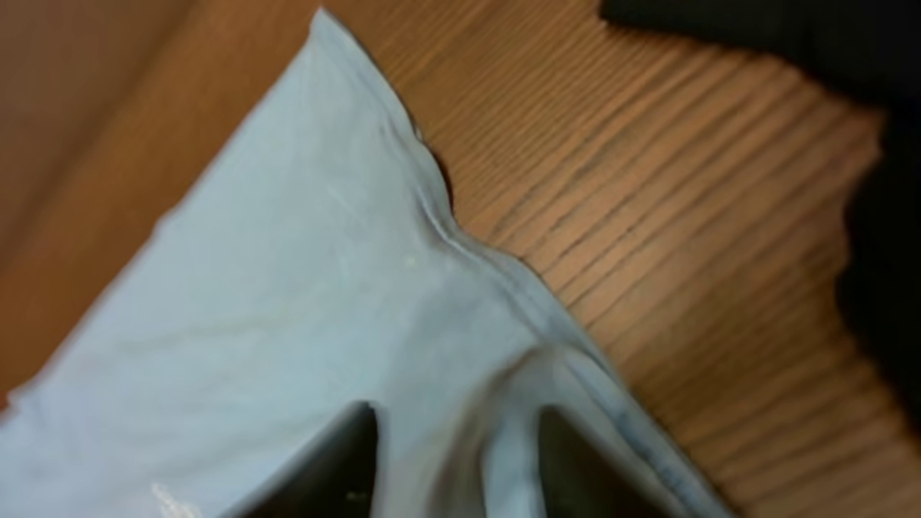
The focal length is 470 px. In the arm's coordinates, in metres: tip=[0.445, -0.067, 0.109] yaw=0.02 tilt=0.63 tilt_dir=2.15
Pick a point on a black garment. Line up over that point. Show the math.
Black garment: at (849, 38)
Spot straight below the gripper: (552, 362)
Error right in the picture ~ 0.105 m
Error up in the picture ~ 0.115 m
Picture right, in the arm's axes = (cos(yaw), sin(yaw)) = (cos(0.02), sin(0.02)) = (1.000, 0.020)
Picture up, in the arm's axes = (-sin(yaw), cos(yaw)) = (-0.020, 1.000)
Move = error right * picture right + error up * picture up = 0.105 * (1.000, 0.020) + 0.115 * (-0.020, 1.000) = (0.103, 0.117) m
New position = tip + move = (0.445, -0.067) + (0.103, 0.117) = (0.548, 0.050) m
Distance to move = sqrt(0.103**2 + 0.117**2) = 0.156 m
Already lined up (within 0.02 m)? 0.156 >= 0.02, so no
